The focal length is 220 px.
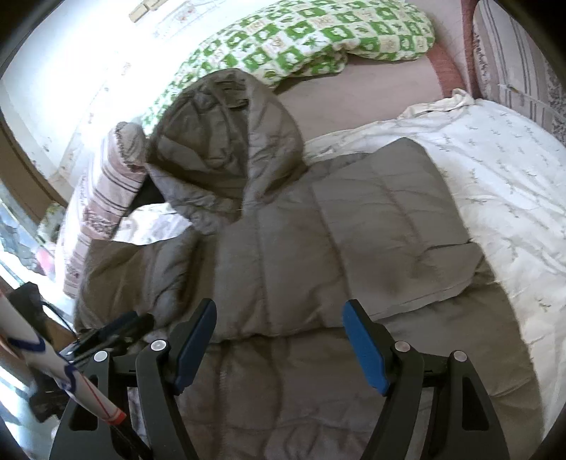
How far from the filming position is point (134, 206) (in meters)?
0.600

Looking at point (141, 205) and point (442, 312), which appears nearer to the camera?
point (442, 312)

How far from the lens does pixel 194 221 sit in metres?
0.377

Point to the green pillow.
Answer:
(318,35)

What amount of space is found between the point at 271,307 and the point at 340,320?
0.195 feet

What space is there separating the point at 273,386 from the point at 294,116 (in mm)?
447

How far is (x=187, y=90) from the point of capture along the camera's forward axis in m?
0.262

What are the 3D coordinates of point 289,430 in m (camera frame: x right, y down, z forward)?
(0.008, 0.141, 0.120)

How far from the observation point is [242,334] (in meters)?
0.186

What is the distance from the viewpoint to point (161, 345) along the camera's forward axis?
69 millimetres

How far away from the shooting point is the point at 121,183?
20.13 inches

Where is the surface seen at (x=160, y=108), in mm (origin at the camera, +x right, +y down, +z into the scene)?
(-281, -318, 382)

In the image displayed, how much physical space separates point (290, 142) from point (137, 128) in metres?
0.658

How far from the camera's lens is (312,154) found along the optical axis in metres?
0.413

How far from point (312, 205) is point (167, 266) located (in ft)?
0.648

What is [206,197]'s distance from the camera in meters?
0.362

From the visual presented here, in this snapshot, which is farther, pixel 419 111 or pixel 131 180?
pixel 131 180

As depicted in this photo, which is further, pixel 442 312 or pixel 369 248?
pixel 369 248

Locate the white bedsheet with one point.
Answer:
[502, 177]
